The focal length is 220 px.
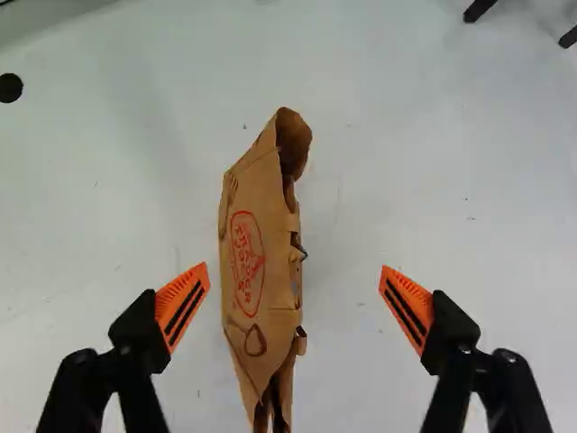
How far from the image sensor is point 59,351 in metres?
0.47

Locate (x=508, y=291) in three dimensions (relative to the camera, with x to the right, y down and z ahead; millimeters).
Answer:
(656, 206, 656)

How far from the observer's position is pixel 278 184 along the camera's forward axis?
0.774 feet

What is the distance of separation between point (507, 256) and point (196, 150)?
950 mm

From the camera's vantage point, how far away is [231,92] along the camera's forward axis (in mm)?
542

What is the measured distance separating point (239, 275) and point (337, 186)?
0.35m

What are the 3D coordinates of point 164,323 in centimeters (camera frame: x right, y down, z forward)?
(-7.4, 5.4, 11.9)

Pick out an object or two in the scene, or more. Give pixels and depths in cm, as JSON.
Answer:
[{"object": "paper bag", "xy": [255, 238], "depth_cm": 30.5}]

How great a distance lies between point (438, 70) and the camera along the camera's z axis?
629 millimetres

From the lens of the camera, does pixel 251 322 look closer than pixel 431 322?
No

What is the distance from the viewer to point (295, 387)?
549 mm

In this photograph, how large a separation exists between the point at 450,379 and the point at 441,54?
0.87 metres

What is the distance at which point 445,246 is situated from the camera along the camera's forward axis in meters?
0.62

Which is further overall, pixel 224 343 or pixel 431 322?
pixel 224 343

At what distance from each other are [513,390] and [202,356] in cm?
59.2

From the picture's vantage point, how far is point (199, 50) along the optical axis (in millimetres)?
533

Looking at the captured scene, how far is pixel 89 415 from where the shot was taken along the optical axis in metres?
0.09

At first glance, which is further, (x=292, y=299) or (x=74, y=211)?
(x=74, y=211)
